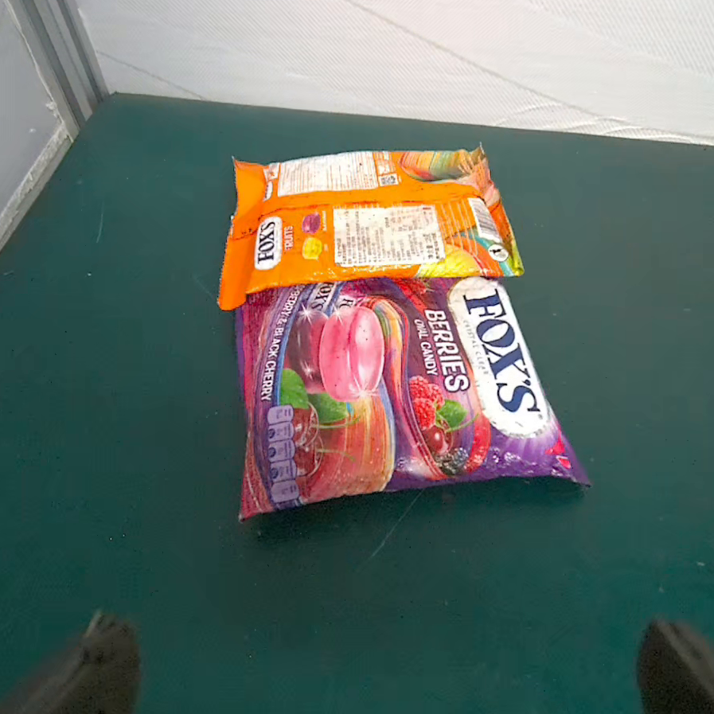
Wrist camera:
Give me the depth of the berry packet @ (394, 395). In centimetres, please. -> 24.1 cm
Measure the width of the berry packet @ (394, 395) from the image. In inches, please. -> 5.3 in
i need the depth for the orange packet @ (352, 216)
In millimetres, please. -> 307 mm
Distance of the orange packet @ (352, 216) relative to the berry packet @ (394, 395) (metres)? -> 0.115 m
